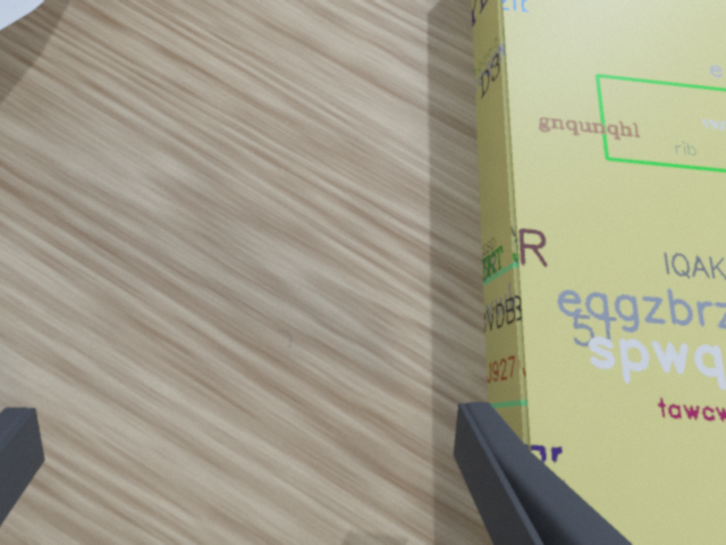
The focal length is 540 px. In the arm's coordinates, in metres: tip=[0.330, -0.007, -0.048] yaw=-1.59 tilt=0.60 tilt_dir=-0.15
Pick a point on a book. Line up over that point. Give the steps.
Book: pixel (635, 254)
Where the gripper would land if lowered vertically: (248, 431)
Gap right in the image: about 0.095 m
Gap up in the image: about 0.041 m
Image right, in the arm's axes = (cos(yaw), sin(yaw)) = (cos(-1.59), sin(-1.59)) = (-0.019, -1.000)
Image up, in the arm's axes = (-sin(yaw), cos(yaw)) = (1.000, -0.019)
Move = gap right * image right + gap up * image up = 0.095 * (-0.019, -1.000) + 0.041 * (1.000, -0.019) = (0.039, -0.096) m
Target = tip + move = (0.330, -0.007) + (0.039, -0.096) = (0.369, -0.103) m
Length of the move = sqrt(0.039^2 + (-0.096)^2) = 0.104 m
Lined up already (within 0.02 m)? 0.104 >= 0.02, so no
